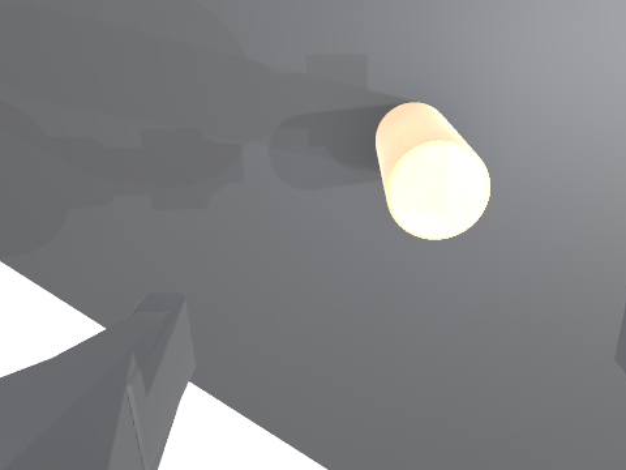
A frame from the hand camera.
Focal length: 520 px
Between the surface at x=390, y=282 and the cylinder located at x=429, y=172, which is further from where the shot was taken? the surface at x=390, y=282
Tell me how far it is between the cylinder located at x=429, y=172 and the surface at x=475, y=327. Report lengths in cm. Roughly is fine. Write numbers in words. fifteen centimetres
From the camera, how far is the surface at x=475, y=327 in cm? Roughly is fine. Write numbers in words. thirty centimetres
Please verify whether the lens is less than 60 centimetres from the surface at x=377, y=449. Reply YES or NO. YES
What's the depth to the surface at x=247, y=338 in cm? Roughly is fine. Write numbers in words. thirty-one centimetres
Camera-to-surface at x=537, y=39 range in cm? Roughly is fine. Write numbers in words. twenty-four centimetres
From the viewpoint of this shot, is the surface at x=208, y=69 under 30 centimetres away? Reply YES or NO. YES
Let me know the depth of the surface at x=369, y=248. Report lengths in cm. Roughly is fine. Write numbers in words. twenty-eight centimetres
